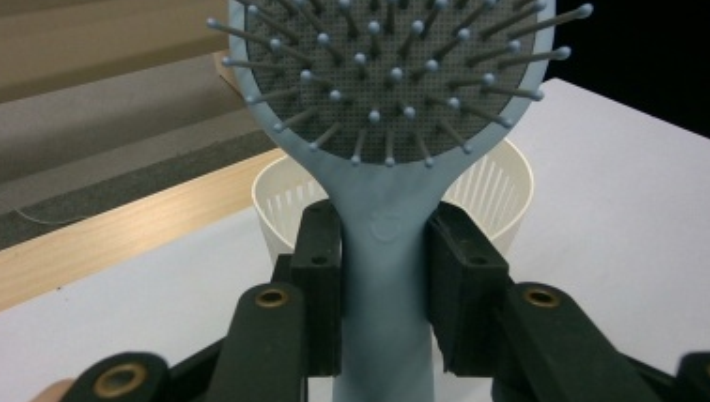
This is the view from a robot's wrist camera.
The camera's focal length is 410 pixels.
Which lies at a shorter distance from the camera: pixel (506, 46) or the white slotted basket at (502, 179)? I'd say pixel (506, 46).
Pixel (66, 282) — depth in inches? Roughly is fine. It's about 13 inches away.
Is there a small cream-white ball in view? No
What's the depth of pixel (459, 395) in this frame in inches? Roughly is fine. The depth is 10 inches.
Locate a light blue hairbrush with one point. (385, 213)
